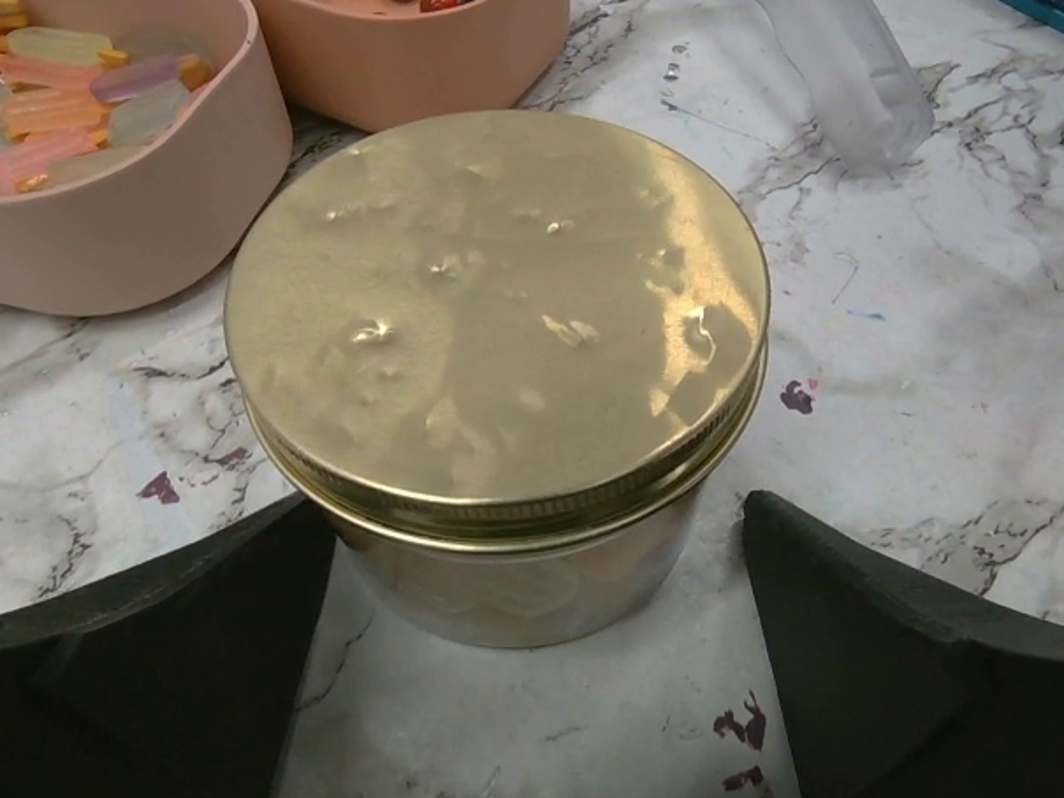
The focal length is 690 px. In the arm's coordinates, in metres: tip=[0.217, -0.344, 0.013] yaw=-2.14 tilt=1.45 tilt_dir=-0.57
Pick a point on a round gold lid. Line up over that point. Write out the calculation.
Round gold lid: at (502, 313)
Going straight down, the gripper lands at: (537, 505)
Offset right in the picture ≈ -0.004 m
Offset up in the picture ≈ 0.000 m
Picture right, in the arm's axes = (cos(yaw), sin(yaw)) = (cos(-2.14), sin(-2.14)) = (-0.539, -0.842)
Picture up, in the arm's axes = (-sin(yaw), cos(yaw)) = (0.842, -0.539)
Move = offset right × picture right + offset up × picture up = -0.004 × (-0.539, -0.842) + 0.000 × (0.842, -0.539) = (0.002, 0.003) m
New position = tip + move = (0.217, -0.344) + (0.002, 0.003) = (0.219, -0.341) m
Length of the move = √(0.002² + 0.003²) = 0.004 m
Already lined up (within 0.02 m)? 0.004 < 0.02, so yes
